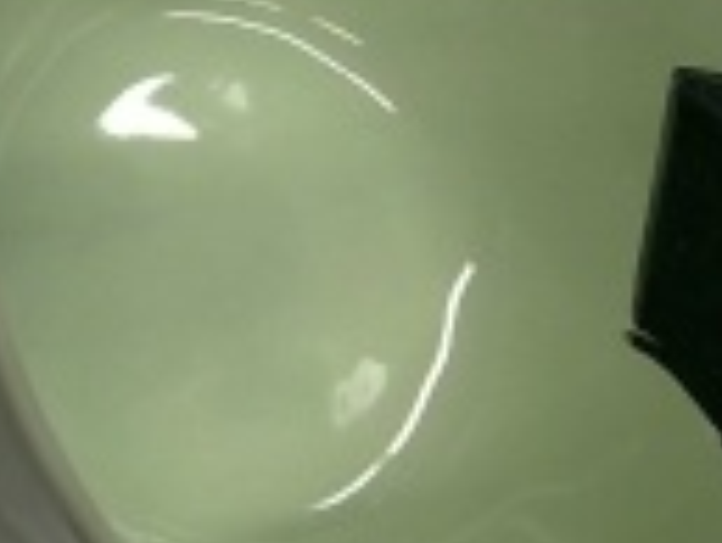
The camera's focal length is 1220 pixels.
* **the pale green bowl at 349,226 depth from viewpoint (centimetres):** 19.5
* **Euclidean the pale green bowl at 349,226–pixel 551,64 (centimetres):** 4.0
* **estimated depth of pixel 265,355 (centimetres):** 18.3
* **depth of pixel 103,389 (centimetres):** 16.7
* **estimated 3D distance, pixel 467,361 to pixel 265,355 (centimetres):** 3.0
